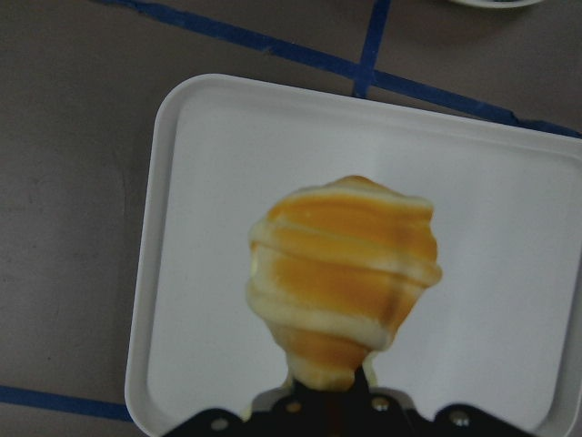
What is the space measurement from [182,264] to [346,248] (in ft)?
0.496

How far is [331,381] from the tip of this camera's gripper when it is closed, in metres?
0.034

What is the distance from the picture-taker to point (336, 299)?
130 millimetres

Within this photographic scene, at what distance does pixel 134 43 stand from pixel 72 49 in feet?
0.113

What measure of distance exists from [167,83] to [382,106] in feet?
0.429

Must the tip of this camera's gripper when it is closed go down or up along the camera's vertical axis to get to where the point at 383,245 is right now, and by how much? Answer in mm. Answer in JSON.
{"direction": "up", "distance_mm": 51}

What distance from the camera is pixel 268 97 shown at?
254 millimetres

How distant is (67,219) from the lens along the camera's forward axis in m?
0.246

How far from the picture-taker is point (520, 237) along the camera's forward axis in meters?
0.289

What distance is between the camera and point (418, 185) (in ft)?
0.900

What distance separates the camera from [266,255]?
0.140m

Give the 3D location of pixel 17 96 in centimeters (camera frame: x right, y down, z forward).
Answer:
(-15.8, -6.8, 23.7)

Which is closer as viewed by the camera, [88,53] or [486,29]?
[88,53]

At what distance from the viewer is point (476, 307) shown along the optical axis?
0.288 meters

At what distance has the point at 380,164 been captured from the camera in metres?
0.269

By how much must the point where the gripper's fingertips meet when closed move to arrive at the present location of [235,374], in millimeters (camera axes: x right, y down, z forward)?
(-50, 41, 108)

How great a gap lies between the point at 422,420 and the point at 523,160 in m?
0.226

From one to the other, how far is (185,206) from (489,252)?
0.204 m

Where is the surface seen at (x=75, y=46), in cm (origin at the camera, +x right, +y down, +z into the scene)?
(-12.6, -9.6, 23.8)

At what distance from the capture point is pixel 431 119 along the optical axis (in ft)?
0.884

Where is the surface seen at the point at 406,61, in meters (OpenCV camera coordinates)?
(0.070, -0.098, 0.267)

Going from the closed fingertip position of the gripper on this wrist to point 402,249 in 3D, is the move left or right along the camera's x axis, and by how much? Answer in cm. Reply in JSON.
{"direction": "right", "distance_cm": 2.3}

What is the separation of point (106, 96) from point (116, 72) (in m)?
0.015

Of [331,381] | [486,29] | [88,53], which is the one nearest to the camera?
[331,381]

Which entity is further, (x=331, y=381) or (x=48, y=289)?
(x=48, y=289)

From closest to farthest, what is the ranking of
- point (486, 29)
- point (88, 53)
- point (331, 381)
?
point (331, 381), point (88, 53), point (486, 29)
